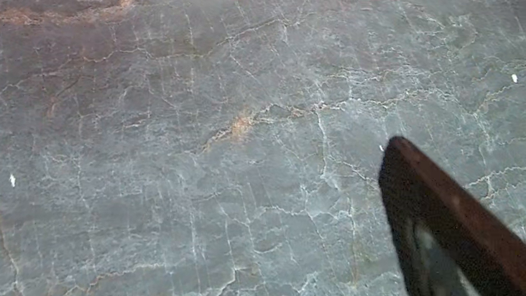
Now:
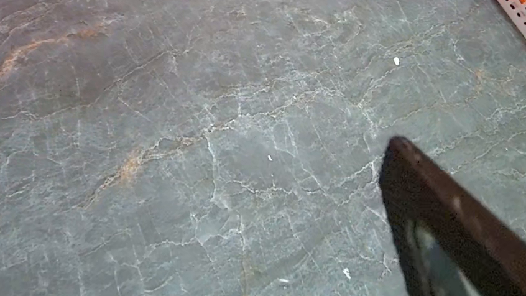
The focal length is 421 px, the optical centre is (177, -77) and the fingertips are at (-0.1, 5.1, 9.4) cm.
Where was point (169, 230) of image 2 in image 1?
[279, 197]
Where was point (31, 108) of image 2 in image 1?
[147, 47]
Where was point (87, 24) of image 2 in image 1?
out of view
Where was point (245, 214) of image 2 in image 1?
[355, 199]
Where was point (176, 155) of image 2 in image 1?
[286, 124]
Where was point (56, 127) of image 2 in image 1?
[170, 70]
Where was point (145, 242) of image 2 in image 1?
[255, 203]
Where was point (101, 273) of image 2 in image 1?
[212, 222]
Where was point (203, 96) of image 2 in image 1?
[313, 71]
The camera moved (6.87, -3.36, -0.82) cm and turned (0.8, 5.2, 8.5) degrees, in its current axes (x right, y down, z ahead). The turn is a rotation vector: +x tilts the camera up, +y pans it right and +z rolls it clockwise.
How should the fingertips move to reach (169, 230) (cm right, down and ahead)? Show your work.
In image 1: (279, 197)
Lens distortion: small
With the camera's turn undone = (279, 197) rotated by (-0.8, -5.2, -8.5) degrees = (279, 184)
Disparity in x = 279 - 169 = 110 px
Pixels from centre = 279 - 177 = 102 px
Depth = (focal length · move right - pixels from centre · move ahead) / disparity = (421 · 6.87 - 102 · (-0.82)) / 110 = (2892.27 - (-83.64)) / 110 = 2975.91 / 110 = 27.1 cm
Right of the camera ≈ -0.5 cm
Down from the camera ≈ 18.5 cm
Offset = (right, down, depth) - fingertips = (-0.5, 18.5, 27.1) - (-0.1, 5.1, 9.4) = (-0.4, 13.4, 17.7) cm
Between the fingers? no
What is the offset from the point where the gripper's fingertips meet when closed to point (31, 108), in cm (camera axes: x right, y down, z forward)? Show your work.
In image 1: (147, 47)
Lens distortion: small
With the camera's turn undone = (147, 47) rotated by (-0.8, -5.2, -8.5) degrees = (128, 60)
Disparity in x = 128 - 31 = 97 px
Pixels from centre = 128 - 177 = -49 px
Depth = (focal length · move right - pixels from centre · move ahead) / disparity = (421 · 6.87 - (-49) · (-0.82)) / 97 = (2892.27 - 40.18) / 97 = 2852.09 / 97 = 29.4 cm
Right of the camera ≈ -10.2 cm
Down from the camera ≈ 12.1 cm
Offset = (right, down, depth) - fingertips = (-10.2, 12.1, 29.4) - (-0.1, 5.1, 9.4) = (-10.1, 7.0, 20.0) cm
Between the fingers? no
